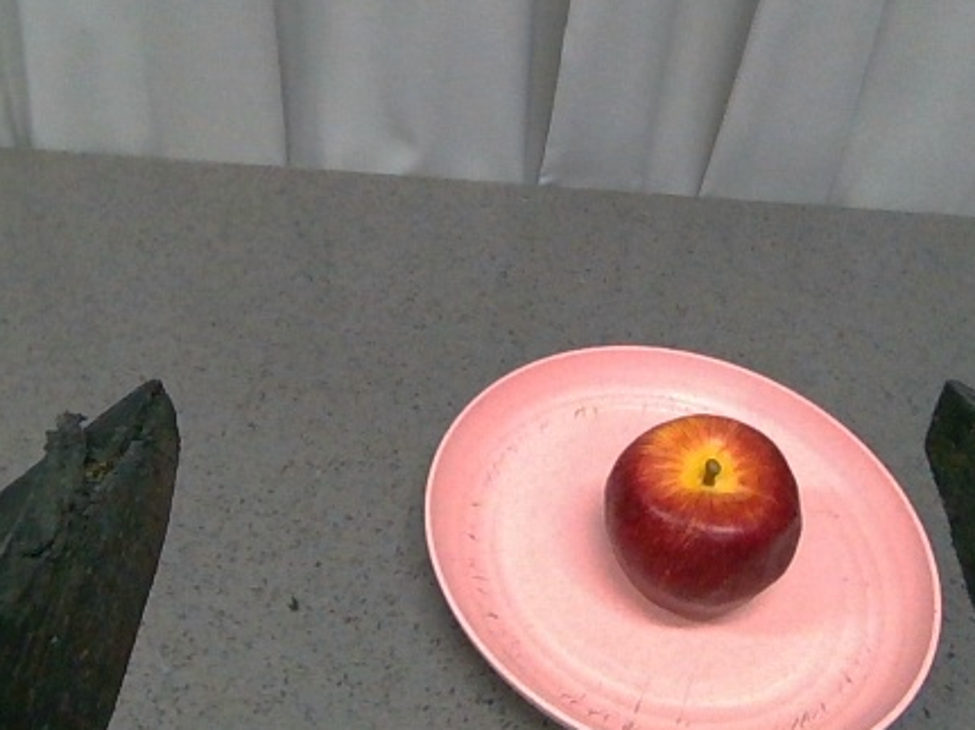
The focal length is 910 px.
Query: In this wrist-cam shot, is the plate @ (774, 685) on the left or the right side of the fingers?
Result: I'm going with right.
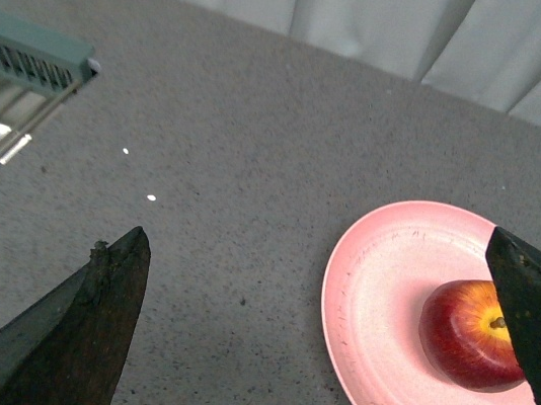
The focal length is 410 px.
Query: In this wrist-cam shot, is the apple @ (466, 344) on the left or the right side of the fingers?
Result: I'm going with right.
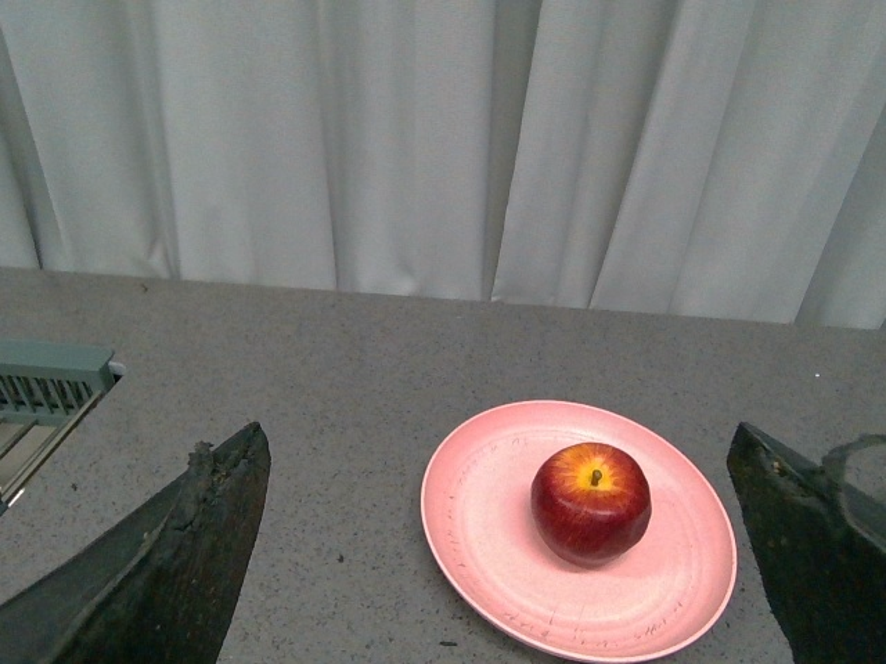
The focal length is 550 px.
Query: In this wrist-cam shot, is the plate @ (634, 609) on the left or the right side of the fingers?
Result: I'm going with right.
